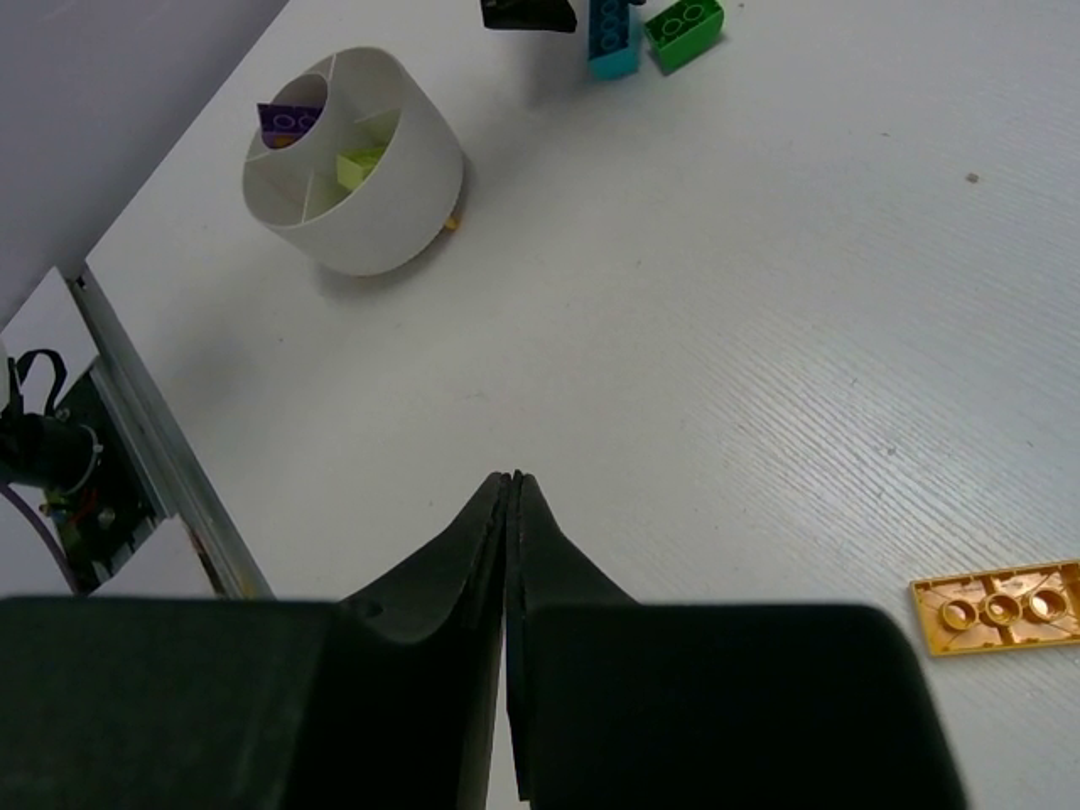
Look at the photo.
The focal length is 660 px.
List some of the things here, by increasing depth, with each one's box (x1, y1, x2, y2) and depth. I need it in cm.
1. orange toy brick: [911, 560, 1080, 655]; 27.1 cm
2. green toy brick: [336, 147, 386, 192]; 44.8 cm
3. green toy brick: [645, 0, 724, 73]; 44.8 cm
4. blue toy brick: [589, 0, 641, 79]; 46.9 cm
5. white divided cup: [243, 47, 464, 277]; 50.4 cm

